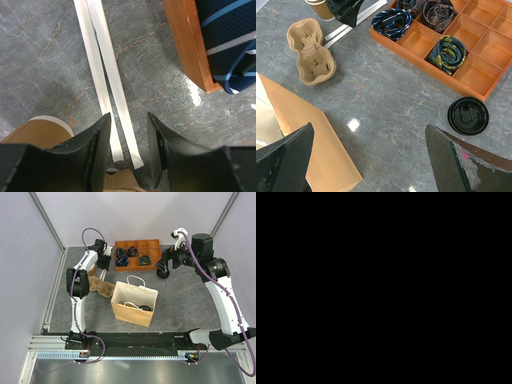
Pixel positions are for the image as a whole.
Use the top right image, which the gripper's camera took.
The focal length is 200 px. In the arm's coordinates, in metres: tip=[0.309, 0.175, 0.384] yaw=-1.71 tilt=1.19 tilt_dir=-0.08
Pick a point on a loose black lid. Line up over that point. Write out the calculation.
Loose black lid: at (468, 115)
Where the gripper would land: (392, 155)
Offset right in the image ≈ 0.186 m
Offset up in the image ≈ 0.088 m
Image right, in the arm's axes = (cos(yaw), sin(yaw)) = (cos(-1.71), sin(-1.71)) = (-0.139, -0.990)
Image up, in the arm's axes = (-sin(yaw), cos(yaw)) = (0.990, -0.139)
Move = offset right * image right + offset up * image up = 0.186 * (-0.139, -0.990) + 0.088 * (0.990, -0.139) = (0.061, -0.196) m
Goal = tip + move = (0.309, 0.175) + (0.061, -0.196) = (0.370, -0.021) m
Distance to move = sqrt(0.061^2 + (-0.196)^2) = 0.205 m
Lined up before the move (within 0.02 m)? 0.205 >= 0.02, so no
